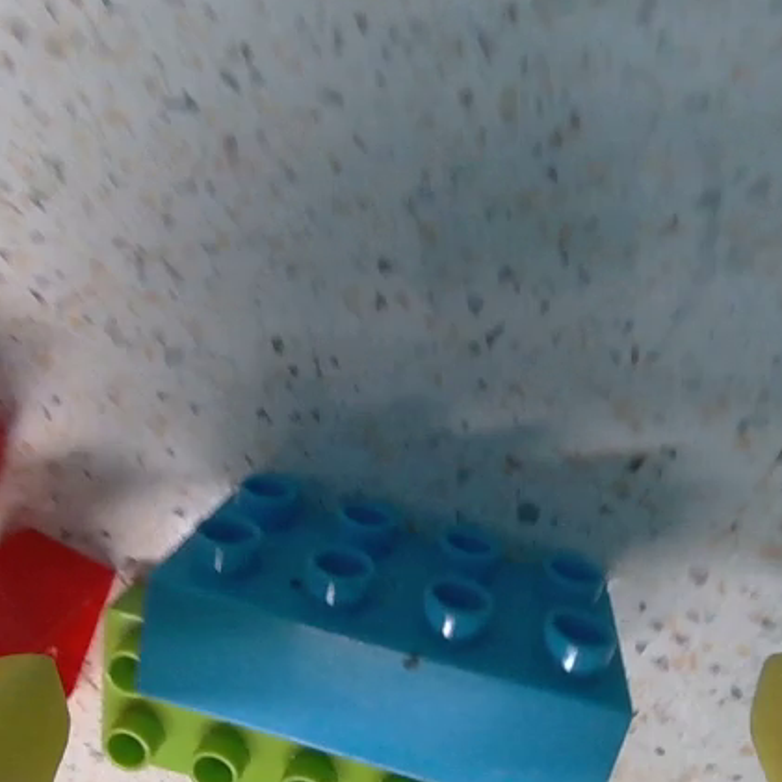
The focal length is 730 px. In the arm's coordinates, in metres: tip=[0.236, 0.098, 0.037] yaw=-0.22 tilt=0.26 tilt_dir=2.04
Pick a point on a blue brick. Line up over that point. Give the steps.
Blue brick: pixel (394, 665)
Going straight down, the gripper lands at: (407, 691)
Error right in the picture ~ -0.001 m
Error up in the picture ~ 0.005 m
Picture right, in the arm's axes = (cos(yaw), sin(yaw)) = (cos(-0.22), sin(-0.22)) = (0.976, -0.218)
Picture up, in the arm's axes = (-sin(yaw), cos(yaw)) = (0.218, 0.976)
Move = error right * picture right + error up * picture up = -0.001 * (0.976, -0.218) + 0.005 * (0.218, 0.976) = (0.000, 0.005) m
Goal = tip + move = (0.236, 0.098) + (0.000, 0.005) = (0.236, 0.103) m
Length of the move = sqrt(0.000**2 + 0.005**2) = 0.005 m
Lined up before moving (within 0.02 m)? 0.005 < 0.02, so yes
